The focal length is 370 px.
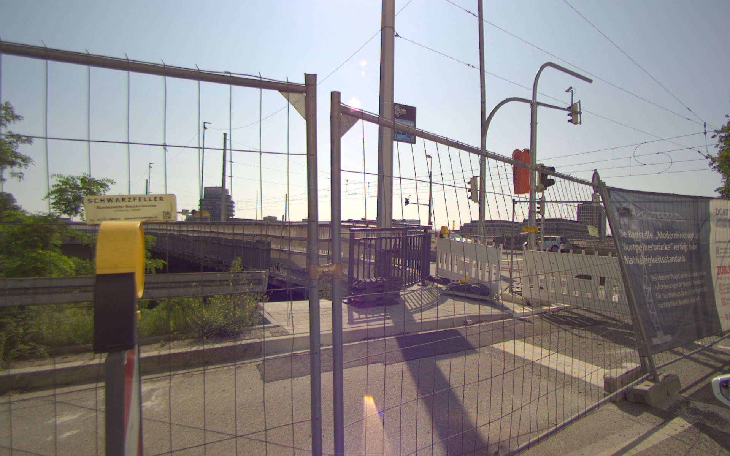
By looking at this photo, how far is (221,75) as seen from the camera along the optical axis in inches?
47.3

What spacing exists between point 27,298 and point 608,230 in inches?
251

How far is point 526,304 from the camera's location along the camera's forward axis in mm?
7207

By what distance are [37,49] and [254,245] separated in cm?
1600

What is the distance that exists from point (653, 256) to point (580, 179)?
1670mm

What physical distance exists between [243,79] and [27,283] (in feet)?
15.7

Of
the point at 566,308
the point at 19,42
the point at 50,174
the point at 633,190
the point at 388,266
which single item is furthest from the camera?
the point at 388,266

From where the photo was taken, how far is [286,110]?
4.33 ft

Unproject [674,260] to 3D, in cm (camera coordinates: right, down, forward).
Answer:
(368, 35, 449)

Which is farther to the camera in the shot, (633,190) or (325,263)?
(325,263)

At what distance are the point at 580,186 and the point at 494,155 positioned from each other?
4.97 feet

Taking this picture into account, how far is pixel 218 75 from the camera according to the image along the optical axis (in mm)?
1212

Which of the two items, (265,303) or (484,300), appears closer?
(484,300)

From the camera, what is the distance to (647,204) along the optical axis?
14.4 feet

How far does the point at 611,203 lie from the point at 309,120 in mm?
3803

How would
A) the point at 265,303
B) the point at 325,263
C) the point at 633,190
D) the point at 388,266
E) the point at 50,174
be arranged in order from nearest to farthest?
the point at 633,190 → the point at 50,174 → the point at 388,266 → the point at 325,263 → the point at 265,303

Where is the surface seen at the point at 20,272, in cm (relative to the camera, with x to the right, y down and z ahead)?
(-446, 52, 480)

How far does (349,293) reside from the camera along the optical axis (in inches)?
265

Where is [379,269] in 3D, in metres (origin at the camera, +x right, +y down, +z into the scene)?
(0.28, 0.91, 9.13)

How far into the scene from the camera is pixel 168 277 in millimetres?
5051

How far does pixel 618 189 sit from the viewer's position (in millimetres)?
4094

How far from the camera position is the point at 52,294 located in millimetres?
4461

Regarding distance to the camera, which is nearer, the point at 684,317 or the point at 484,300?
the point at 684,317
